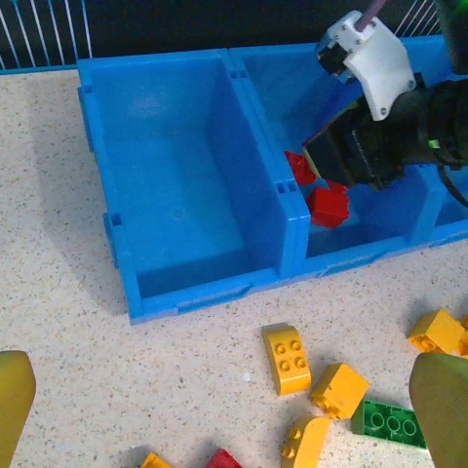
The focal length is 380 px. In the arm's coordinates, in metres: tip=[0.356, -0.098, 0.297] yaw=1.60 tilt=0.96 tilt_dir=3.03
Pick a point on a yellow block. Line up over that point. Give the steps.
Yellow block: at (283, 341)
Spot straight below the gripper: (159, 410)
Gap right in the image ≈ 0.115 m
Gap up in the image ≈ 0.063 m
Image right, in the arm's axes = (cos(yaw), sin(yaw)) = (cos(1.60), sin(1.60)) = (-0.029, 1.000)
Image up, in the arm's axes = (-sin(yaw), cos(yaw)) = (-1.000, -0.029)
Move = gap right × image right + gap up × image up = 0.115 × (-0.029, 1.000) + 0.063 × (-1.000, -0.029) = (-0.066, 0.113) m
Target = tip + move = (0.356, -0.098) + (-0.066, 0.113) = (0.290, 0.015) m
Length of the move = √((-0.066)² + 0.113²) = 0.131 m
Lined up before the move (within 0.02 m)? 0.131 ≥ 0.02, so no
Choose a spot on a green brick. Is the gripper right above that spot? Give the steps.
Green brick: at (384, 421)
Spot straight below the gripper: (159, 410)
Gap right in the image ≈ 0.209 m
Gap up in the image ≈ -0.007 m
Image right, in the arm's axes = (cos(yaw), sin(yaw)) = (cos(1.60), sin(1.60)) = (-0.029, 1.000)
Image up, in the arm's axes = (-sin(yaw), cos(yaw)) = (-1.000, -0.029)
Move = gap right × image right + gap up × image up = 0.209 × (-0.029, 1.000) + (-0.007) × (-1.000, -0.029) = (0.001, 0.209) m
Target = tip + move = (0.356, -0.098) + (0.001, 0.209) = (0.357, 0.111) m
Length of the move = √(0.001² + 0.209²) = 0.209 m
Lined up (within 0.02 m)? 0.209 ≥ 0.02, so no
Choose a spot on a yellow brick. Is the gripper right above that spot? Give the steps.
Yellow brick: at (338, 392)
Spot straight below the gripper: (159, 410)
Gap right in the image ≈ 0.161 m
Gap up in the image ≈ 0.016 m
Image right, in the arm's axes = (cos(yaw), sin(yaw)) = (cos(1.60), sin(1.60)) = (-0.029, 1.000)
Image up, in the arm's axes = (-sin(yaw), cos(yaw)) = (-1.000, -0.029)
Move = gap right × image right + gap up × image up = 0.161 × (-0.029, 1.000) + 0.016 × (-1.000, -0.029) = (-0.021, 0.161) m
Target = tip + move = (0.356, -0.098) + (-0.021, 0.161) = (0.335, 0.063) m
Length of the move = √((-0.021)² + 0.161²) = 0.162 m
Lined up (within 0.02 m)? 0.162 ≥ 0.02, so no
